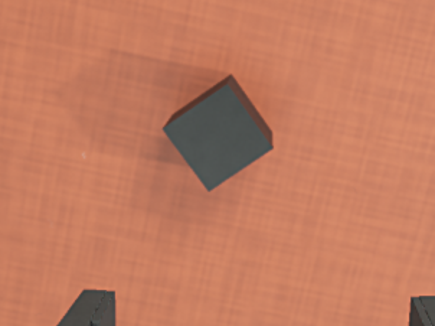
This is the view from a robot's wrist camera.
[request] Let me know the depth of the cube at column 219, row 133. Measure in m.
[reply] That's 0.248 m.
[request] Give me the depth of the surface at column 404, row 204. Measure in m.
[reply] Roughly 0.281 m.
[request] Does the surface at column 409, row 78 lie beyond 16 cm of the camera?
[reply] yes
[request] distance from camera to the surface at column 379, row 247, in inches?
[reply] I'd estimate 11.3 in.
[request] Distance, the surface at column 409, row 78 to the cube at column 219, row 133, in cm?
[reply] I'd say 8.3 cm.
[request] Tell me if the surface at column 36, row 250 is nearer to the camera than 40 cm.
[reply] yes
